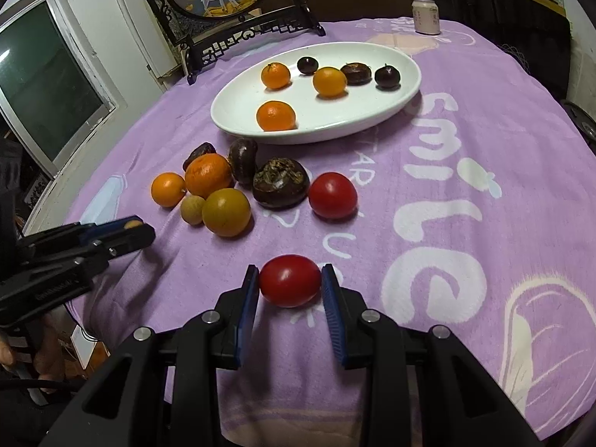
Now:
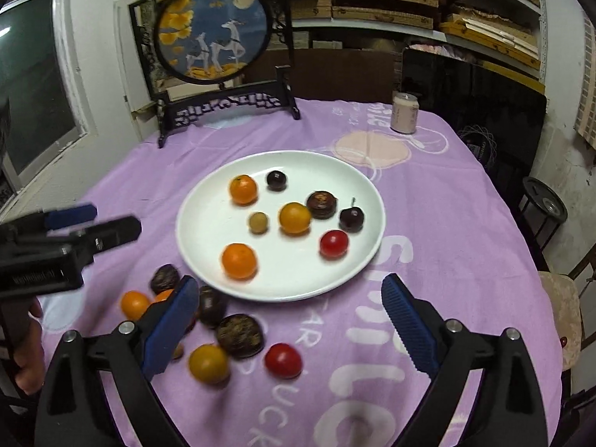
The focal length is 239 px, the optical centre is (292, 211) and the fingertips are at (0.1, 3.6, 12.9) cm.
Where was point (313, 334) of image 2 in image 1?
[365, 172]
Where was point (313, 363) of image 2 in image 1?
[369, 202]
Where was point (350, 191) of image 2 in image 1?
[382, 61]
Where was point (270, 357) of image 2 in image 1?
[316, 188]
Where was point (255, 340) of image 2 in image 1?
[297, 178]
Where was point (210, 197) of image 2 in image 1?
[244, 90]
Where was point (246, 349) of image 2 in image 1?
[288, 195]
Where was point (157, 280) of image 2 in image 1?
[192, 156]
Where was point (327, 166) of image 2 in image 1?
[356, 48]
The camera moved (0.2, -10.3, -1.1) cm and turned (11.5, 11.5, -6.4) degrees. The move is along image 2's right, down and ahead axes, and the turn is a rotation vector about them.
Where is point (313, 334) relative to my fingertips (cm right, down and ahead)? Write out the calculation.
Same point in image 1: (365, 172)
Lens distortion: too large to triangulate
Depth ≈ 20.0 cm
Right of the camera ≈ 2.0 cm
Down from the camera ≈ 11.4 cm
From the fingertips = (right, down, depth) - fingertips = (2.0, 11.4, 20.0) - (0.1, 3.6, 12.9) = (1.9, 7.8, 7.1) cm
Would closing now pinch that exact spot? no
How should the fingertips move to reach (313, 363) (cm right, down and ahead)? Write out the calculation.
Same point in image 1: (369, 202)
Lens distortion: too large to triangulate
Depth ≈ 17.8 cm
Right of the camera ≈ 1.8 cm
Down from the camera ≈ 13.4 cm
From the fingertips = (right, down, depth) - fingertips = (1.8, 13.4, 17.8) - (0.1, 3.6, 12.9) = (1.7, 9.8, 4.9) cm
Would closing now pinch that exact spot? no
